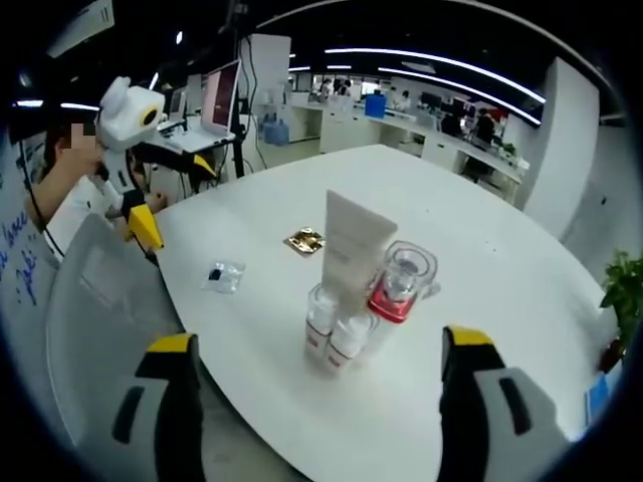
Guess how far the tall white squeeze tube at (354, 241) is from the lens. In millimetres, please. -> 153 millimetres.
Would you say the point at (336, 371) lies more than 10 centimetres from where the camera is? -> Yes.
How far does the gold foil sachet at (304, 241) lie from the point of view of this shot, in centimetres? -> 39.6 centimetres.
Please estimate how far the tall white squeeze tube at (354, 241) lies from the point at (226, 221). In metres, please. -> 0.363 metres.
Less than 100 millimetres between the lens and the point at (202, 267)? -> No.
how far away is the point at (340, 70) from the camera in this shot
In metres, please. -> 4.129 metres.
